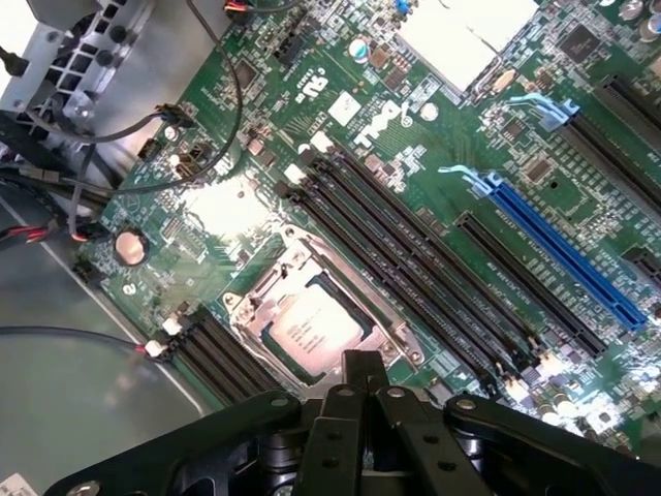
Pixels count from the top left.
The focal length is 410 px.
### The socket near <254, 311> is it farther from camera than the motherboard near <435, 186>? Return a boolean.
true

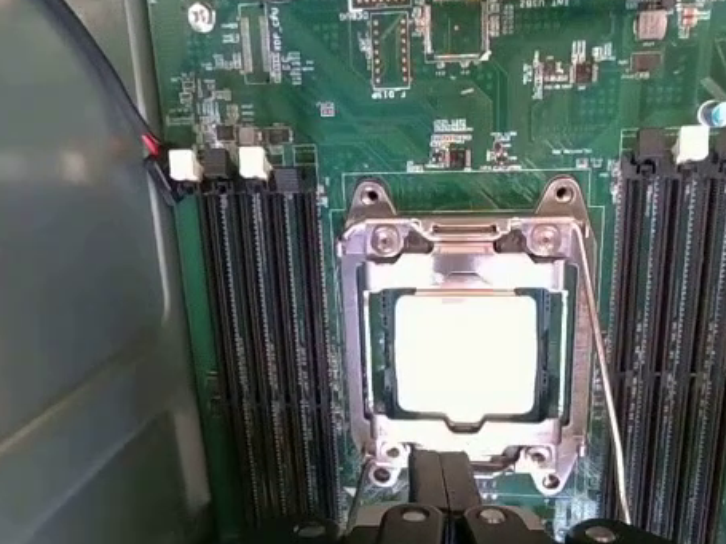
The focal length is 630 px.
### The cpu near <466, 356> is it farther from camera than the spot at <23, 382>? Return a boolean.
true

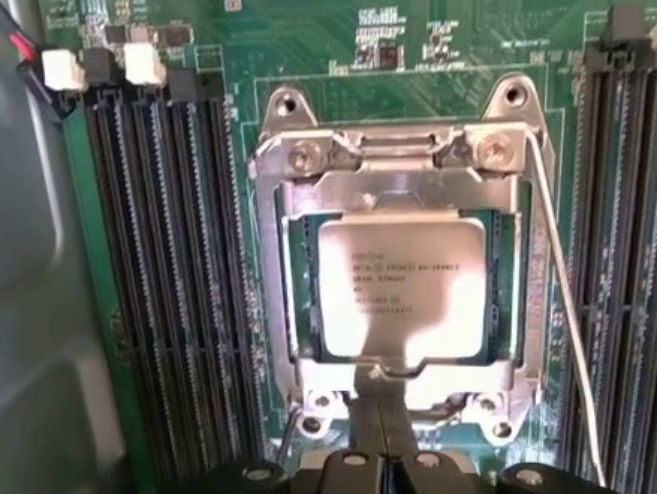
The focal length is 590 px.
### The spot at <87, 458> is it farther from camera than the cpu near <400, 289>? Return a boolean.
true

